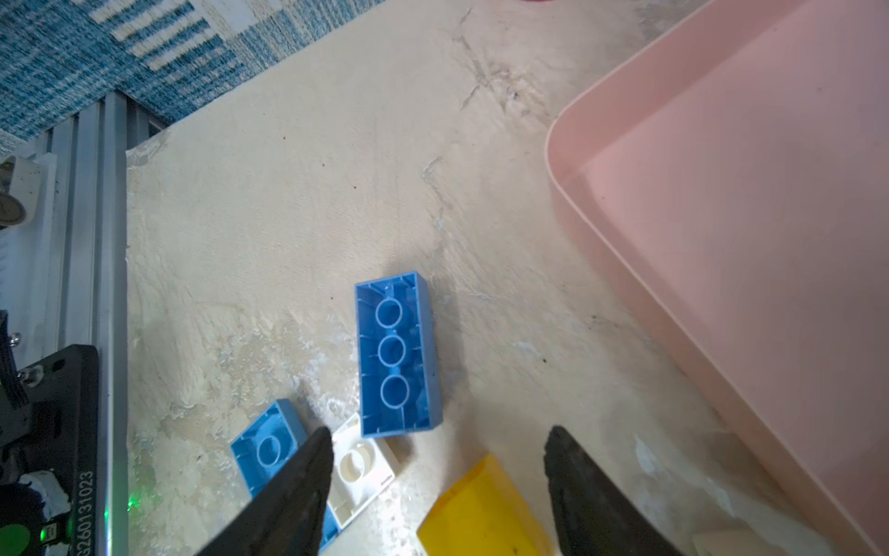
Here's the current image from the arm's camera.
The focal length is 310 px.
Relative to the upside-down blue brick at x=397, y=353, is the pink tray at x=721, y=241 on the left or the right in the image?
=> Right
Is advancing the gripper 9 cm too little to take its fingertips up to the upside-down blue brick at x=397, y=353? Reply YES or NO.
=> NO
For a robot that picked up the pink tray at x=721, y=241, which way would it carry it to reach the yellow brick at x=480, y=510, left or right in the frame?
=> Left
To get to the pink tray at x=721, y=241, must the small white brick at x=358, y=469 move right or left in the picture?
=> Right
